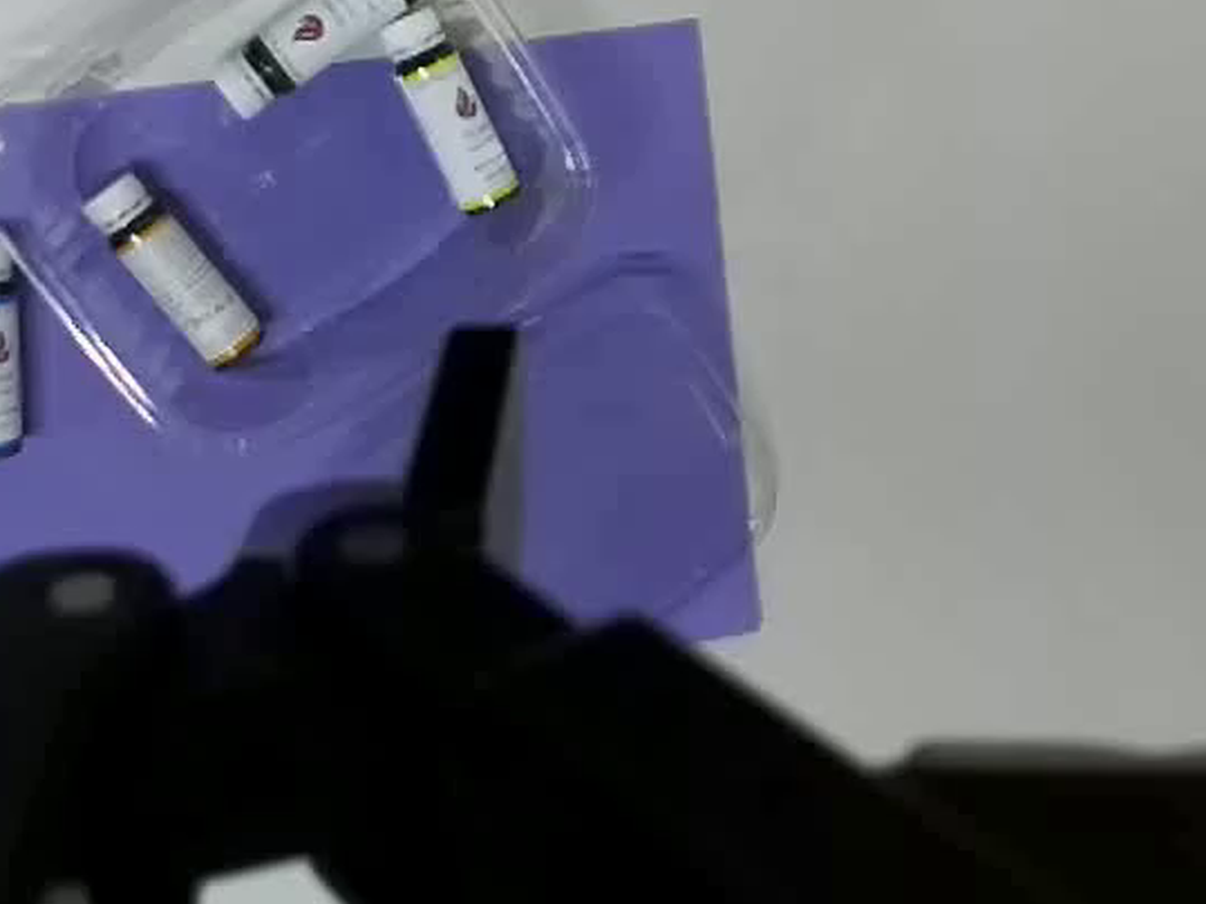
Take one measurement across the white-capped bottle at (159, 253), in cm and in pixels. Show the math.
Real size ≈ 7.8 cm
Edges: (103, 186), (244, 354)
Apparent size = √((244 − 103)² + (354 − 186)²) = 219 px
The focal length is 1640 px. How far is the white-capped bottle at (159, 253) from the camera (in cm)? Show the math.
Depth = focal length × real size / apparent size = 1640 × 7.8 / 219 = 58.4 cm
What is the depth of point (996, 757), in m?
0.739
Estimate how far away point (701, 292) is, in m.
0.670
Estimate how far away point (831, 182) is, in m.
0.679
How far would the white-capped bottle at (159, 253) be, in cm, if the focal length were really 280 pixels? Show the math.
Depth = focal length × real size / apparent size = 280 × 7.8 / 219 = 10.0 cm
